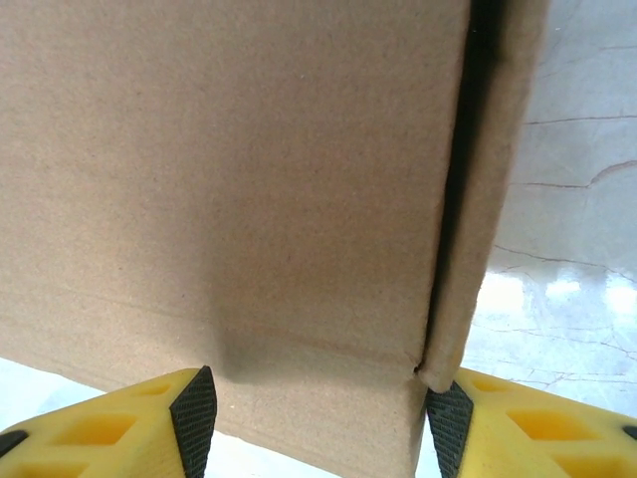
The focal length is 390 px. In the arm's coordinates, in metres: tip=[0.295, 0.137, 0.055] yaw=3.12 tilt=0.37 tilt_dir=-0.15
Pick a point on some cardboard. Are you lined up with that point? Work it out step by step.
Cardboard: pixel (224, 188)
Going straight down, the gripper lands at: (321, 385)
Gap right in the image ≈ -0.018 m
Gap up in the image ≈ 0.049 m
Image right, in the arm's axes = (cos(yaw), sin(yaw)) = (cos(3.12), sin(3.12)) = (-1.000, 0.022)
Image up, in the arm's axes = (-sin(yaw), cos(yaw)) = (-0.022, -1.000)
Move = gap right × image right + gap up × image up = -0.018 × (-1.000, 0.022) + 0.049 × (-0.022, -1.000) = (0.017, -0.049) m
New position = tip + move = (0.295, 0.137) + (0.017, -0.049) = (0.312, 0.088) m
Distance to move = √(0.017² + (-0.049)²) = 0.052 m
Lined up (within 0.02 m)? 0.052 ≥ 0.02, so no
